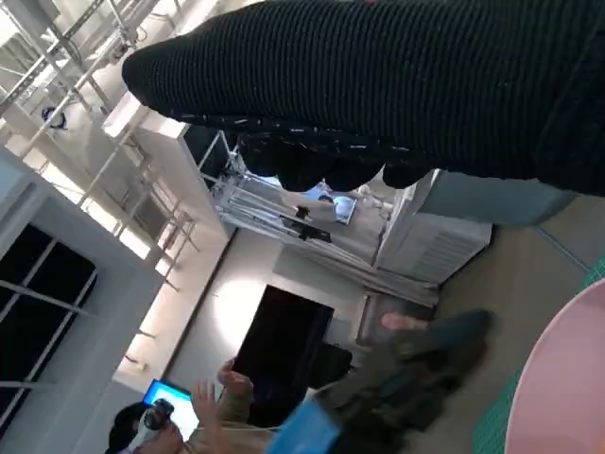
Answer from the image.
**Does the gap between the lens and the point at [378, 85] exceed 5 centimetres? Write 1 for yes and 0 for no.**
1

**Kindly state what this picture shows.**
The picture shows a tilted view of an indoor workspace with metal framing, a black ribbed object in the foreground and someone near a lit screen.

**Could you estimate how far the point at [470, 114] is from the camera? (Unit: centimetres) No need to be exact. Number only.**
8

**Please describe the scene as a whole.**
The photo shows a tilted view of an indoor workspace with metal frames, pale walls and a large dark panel resembling a screen. A black ribbed object extends across the top, and part of a rounded pink object appears at the lower right. Near the bottom left, someone with dark hair has their hands raised beside a lit screen.

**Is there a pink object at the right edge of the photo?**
Yes, there is a pink object at the right edge.

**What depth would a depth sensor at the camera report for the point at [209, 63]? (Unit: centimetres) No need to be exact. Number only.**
9

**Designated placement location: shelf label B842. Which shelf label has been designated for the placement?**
B842

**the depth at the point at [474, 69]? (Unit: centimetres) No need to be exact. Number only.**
7

